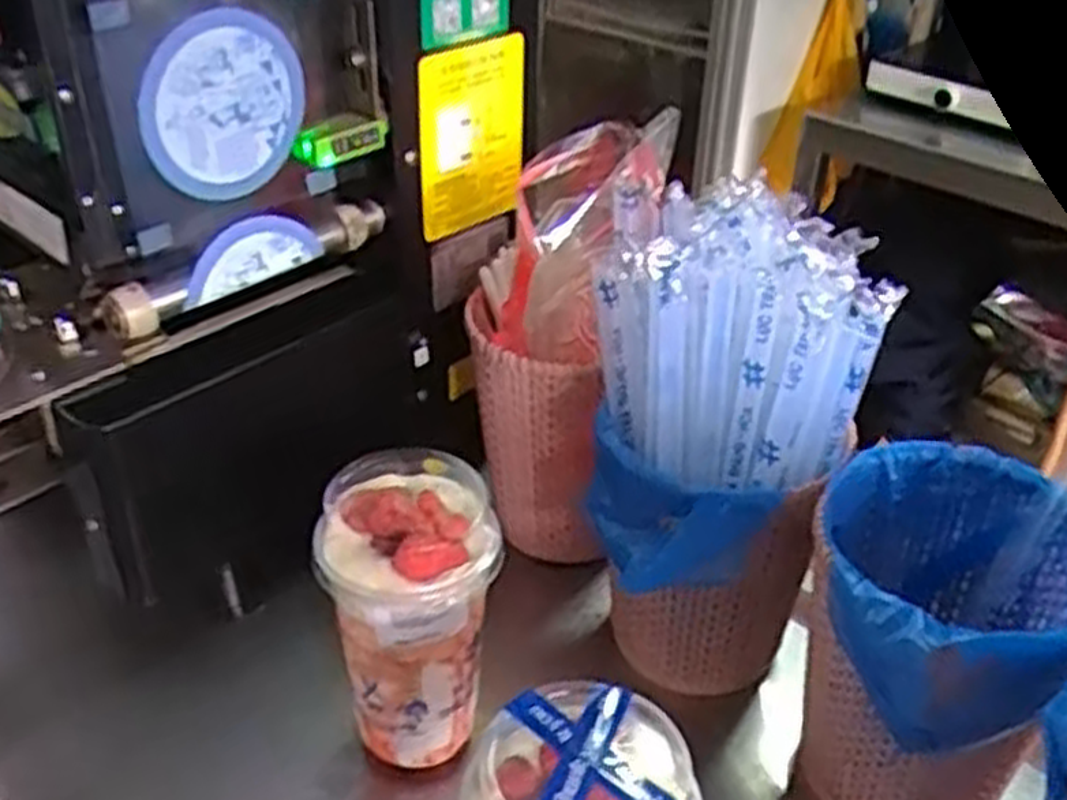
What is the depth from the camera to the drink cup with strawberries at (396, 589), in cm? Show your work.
Opposite edges: (368, 454), (451, 760)
True span parallel to the image plane ≈ 17.1 cm
Span in the image = √((451 − 368)² + (760 − 454)²) = 317 px
Focal length ≈ 1070 px
Distance = focal length × true span ÷ span in the image = 1070 × 17.1 ÷ 317 = 57.7 cm
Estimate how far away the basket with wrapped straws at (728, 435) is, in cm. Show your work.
Opposite edges: (798, 193), (637, 673)
True span parallel to the image plane ≈ 28.6 cm
Span in the image = √((798 − 637)² + (673 − 193)²) = 506 px
Distance = focal length × true span ÷ span in the image = 1070 × 28.6 ÷ 506 = 60.5 cm
